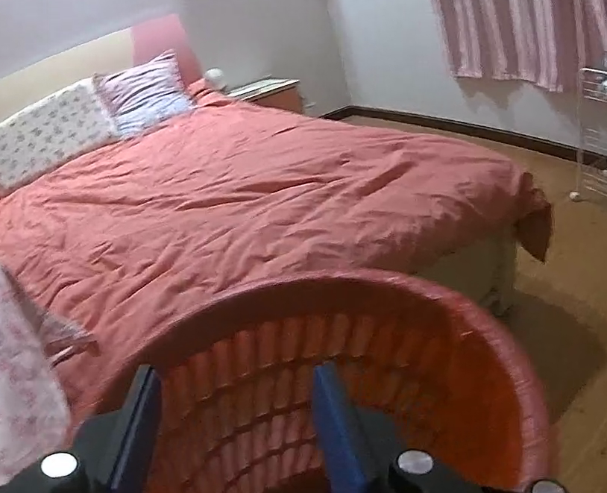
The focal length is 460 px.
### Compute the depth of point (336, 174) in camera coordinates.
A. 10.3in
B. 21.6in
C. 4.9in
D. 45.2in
D

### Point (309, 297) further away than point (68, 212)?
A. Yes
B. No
B

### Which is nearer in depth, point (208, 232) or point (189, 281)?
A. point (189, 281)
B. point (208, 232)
A

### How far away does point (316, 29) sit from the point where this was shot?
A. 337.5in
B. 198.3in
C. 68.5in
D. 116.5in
D

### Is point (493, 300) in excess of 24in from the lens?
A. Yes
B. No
A

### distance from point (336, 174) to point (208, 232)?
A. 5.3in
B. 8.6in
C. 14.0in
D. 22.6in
C

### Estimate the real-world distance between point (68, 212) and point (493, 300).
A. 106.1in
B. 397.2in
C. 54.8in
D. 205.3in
C

